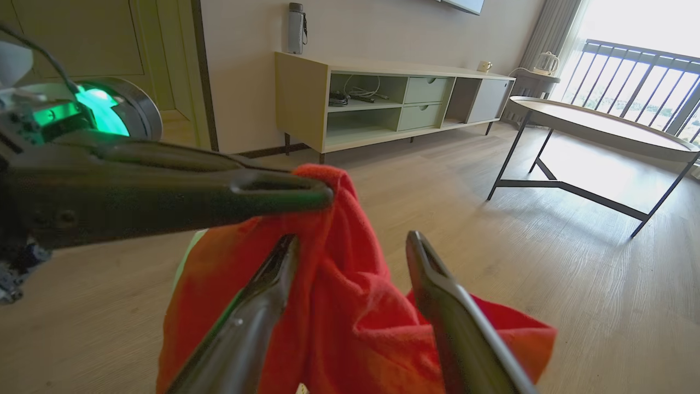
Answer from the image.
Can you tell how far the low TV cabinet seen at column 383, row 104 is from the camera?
It's about 142.4 centimetres away.
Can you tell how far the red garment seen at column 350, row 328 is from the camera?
It's about 11.1 centimetres away.
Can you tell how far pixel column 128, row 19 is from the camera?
It's about 127.8 centimetres away.
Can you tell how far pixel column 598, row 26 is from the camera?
It's about 276.4 centimetres away.
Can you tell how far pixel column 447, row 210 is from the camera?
It's about 128.1 centimetres away.
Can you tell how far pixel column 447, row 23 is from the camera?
It's about 208.1 centimetres away.
